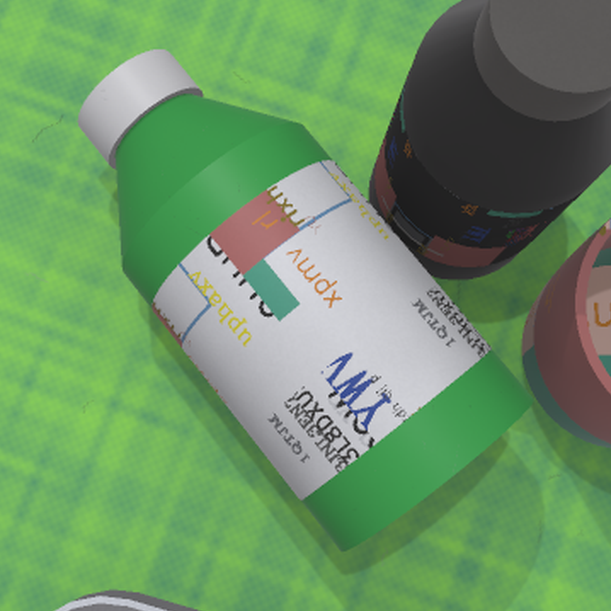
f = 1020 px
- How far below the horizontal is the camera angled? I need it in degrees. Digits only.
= 77
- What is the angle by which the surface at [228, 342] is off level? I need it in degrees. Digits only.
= 47
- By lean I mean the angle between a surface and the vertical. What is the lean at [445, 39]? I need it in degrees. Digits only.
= 27
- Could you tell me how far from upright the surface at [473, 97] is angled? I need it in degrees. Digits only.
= 27
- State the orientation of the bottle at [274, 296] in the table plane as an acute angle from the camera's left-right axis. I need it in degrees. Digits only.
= 51
